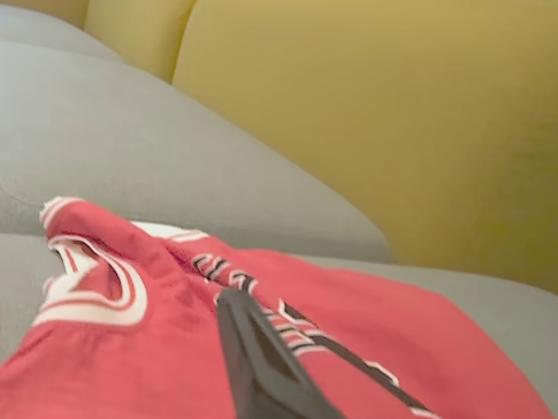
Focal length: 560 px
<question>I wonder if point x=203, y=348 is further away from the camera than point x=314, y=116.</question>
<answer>no</answer>
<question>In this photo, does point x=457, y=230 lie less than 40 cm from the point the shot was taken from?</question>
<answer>no</answer>
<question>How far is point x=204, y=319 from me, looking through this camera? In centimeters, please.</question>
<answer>32.2 cm</answer>
